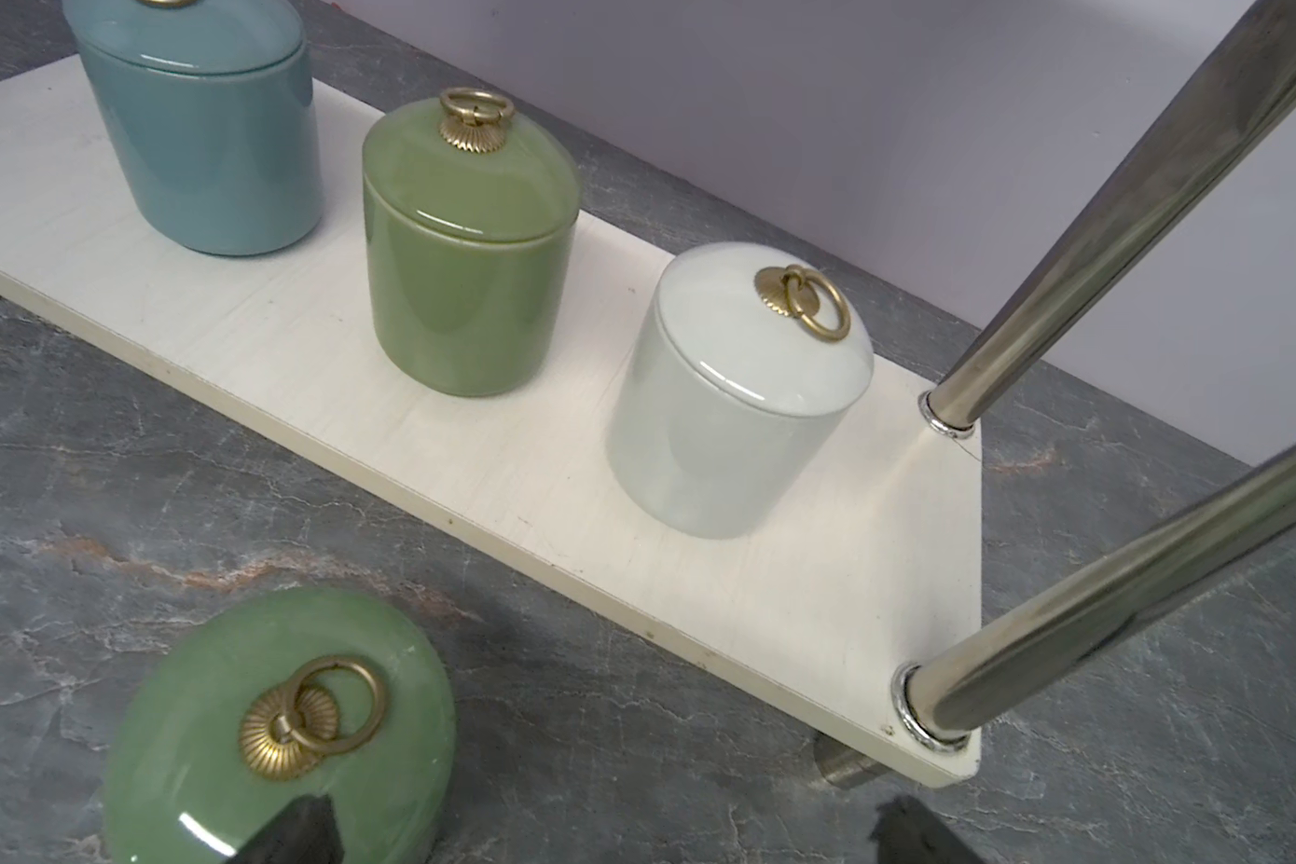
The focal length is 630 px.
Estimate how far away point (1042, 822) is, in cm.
28.8
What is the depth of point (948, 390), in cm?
31.6
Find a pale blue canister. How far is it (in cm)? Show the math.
Location: (192, 40)
Edges: (109, 134), (309, 61)
Size in pixels = √((309 − 109)² + (134 − 61)²) = 213 px
Actual size ≈ 7.7 cm
Distance = focal length × actual size ÷ size in pixels = 630 × 7.7 ÷ 213 = 22.8 cm
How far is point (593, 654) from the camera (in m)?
0.282
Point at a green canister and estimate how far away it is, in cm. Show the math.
Location: (472, 180)
Edges: (368, 246), (572, 238)
Size in pixels = √((572 − 368)² + (246 − 238)²) = 204 px
Actual size ≈ 7.0 cm
Distance = focal length × actual size ÷ size in pixels = 630 × 7.0 ÷ 204 = 21.6 cm
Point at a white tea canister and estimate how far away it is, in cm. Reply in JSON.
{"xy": [751, 359], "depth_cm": 18.8}
